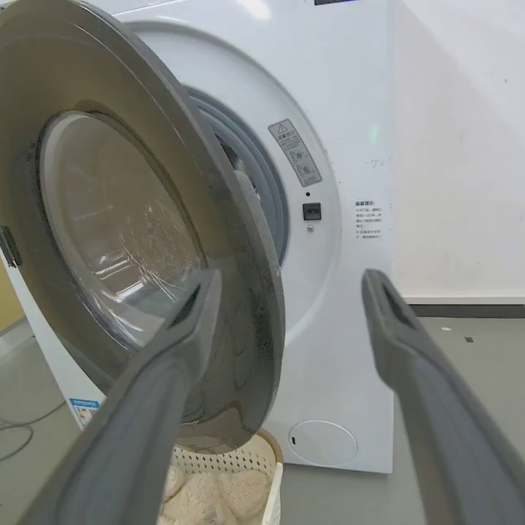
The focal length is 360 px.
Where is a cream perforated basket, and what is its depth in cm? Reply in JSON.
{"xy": [259, 456], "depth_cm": 57.4}
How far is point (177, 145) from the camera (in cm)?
23.6
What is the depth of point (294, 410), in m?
0.581
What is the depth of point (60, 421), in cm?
85.3
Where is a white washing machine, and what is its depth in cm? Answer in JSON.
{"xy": [278, 63], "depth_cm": 37.8}
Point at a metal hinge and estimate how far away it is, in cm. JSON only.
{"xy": [3, 232], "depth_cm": 50.8}
